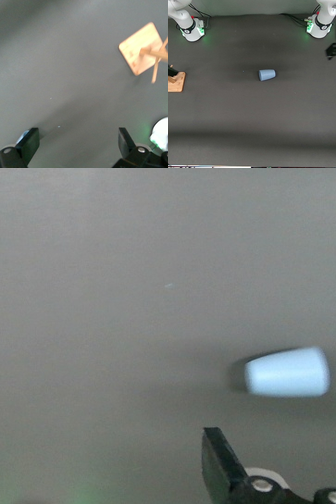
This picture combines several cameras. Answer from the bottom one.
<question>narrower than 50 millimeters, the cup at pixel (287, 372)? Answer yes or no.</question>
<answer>No</answer>
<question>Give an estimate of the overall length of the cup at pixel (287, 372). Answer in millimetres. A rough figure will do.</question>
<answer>123 millimeters</answer>
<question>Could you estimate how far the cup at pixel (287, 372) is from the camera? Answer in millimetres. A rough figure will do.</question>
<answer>562 millimeters</answer>
